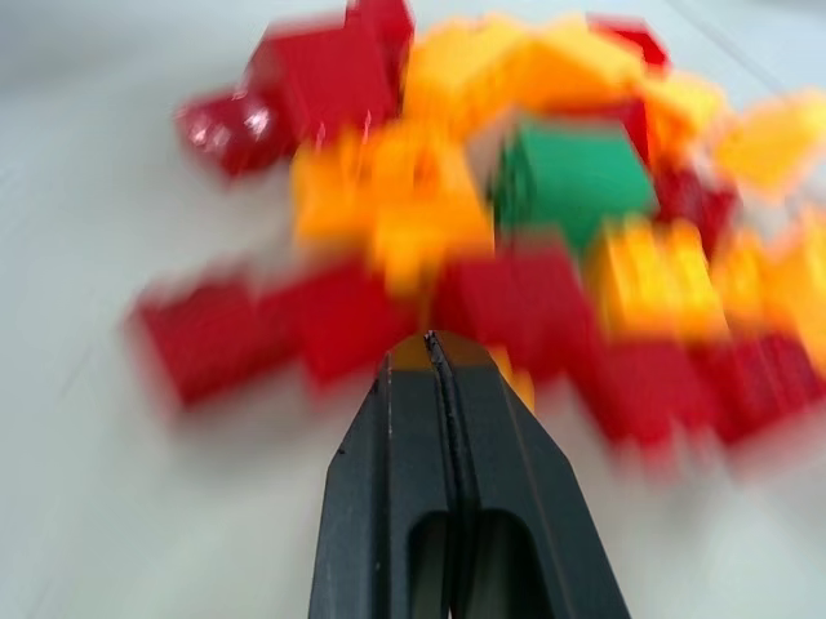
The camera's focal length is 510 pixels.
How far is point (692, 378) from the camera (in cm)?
12.0
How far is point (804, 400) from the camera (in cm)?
12.0
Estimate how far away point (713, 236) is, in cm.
15.4
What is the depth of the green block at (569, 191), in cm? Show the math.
Actual span ≈ 4.6 cm
Endpoints: (492, 186), (654, 198)
Span in the image = √((654 - 492)² + (198 - 186)²) = 162 px
Distance = focal length × actual span / span in the image = 510 × 4.6 / 162 = 14.5 cm
